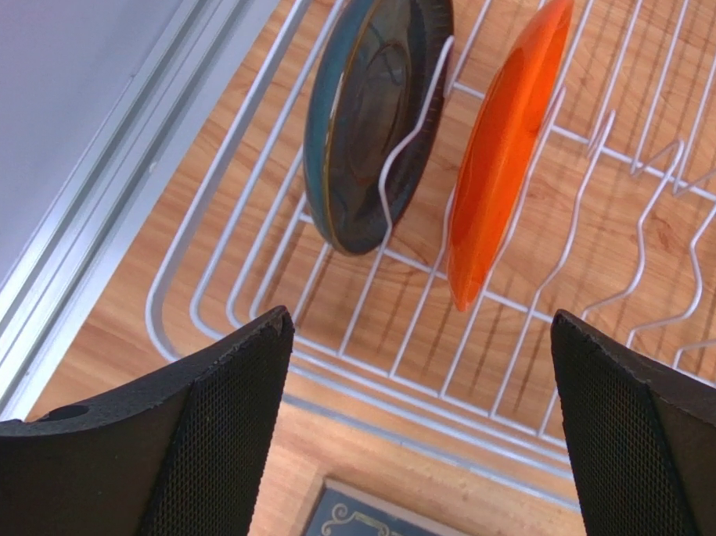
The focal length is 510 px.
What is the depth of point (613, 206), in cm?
33.0
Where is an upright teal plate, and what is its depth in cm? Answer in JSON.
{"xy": [368, 114], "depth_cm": 23.0}
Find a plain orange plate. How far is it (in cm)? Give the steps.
Location: (502, 149)
Edge pixels: (470, 134), (533, 156)
Size in the image = √((533 − 470)² + (156 − 134)²) = 67 px
Actual size ≈ 2.4 cm
Distance = focal length × actual size / size in the image = 510 × 2.4 / 67 = 18.3 cm
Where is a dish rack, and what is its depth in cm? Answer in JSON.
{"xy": [640, 245], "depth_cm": 32.5}
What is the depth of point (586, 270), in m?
0.32
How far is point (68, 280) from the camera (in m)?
0.29
